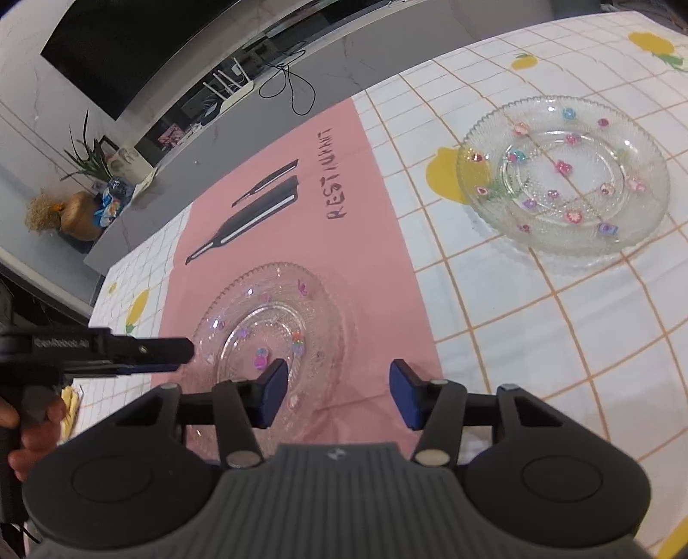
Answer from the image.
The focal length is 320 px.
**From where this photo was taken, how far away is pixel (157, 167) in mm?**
It's roughly 1384 mm from the lens.

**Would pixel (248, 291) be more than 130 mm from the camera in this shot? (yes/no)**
Yes

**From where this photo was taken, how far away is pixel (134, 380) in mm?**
Estimated at 309 mm.

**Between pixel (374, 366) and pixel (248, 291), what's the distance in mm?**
Roughly 132 mm in a straight line.

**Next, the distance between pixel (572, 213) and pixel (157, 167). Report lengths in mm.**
Close to 1735 mm.

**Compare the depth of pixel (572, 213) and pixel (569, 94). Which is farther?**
That would be pixel (569, 94).

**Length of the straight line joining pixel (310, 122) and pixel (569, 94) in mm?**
About 302 mm apart.

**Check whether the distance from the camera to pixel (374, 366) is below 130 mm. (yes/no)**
No

